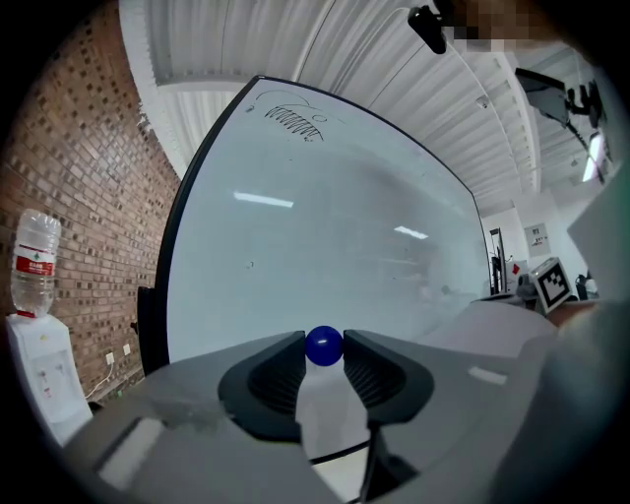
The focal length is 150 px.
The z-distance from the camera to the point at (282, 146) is 21.8 cm.
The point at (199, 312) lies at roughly 14.1 cm from the camera.
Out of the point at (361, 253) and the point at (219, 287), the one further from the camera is the point at (361, 253).
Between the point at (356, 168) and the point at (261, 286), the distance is 27.4 cm.
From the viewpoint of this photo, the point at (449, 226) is 37.4 cm away.
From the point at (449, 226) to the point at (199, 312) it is 62.1 cm.
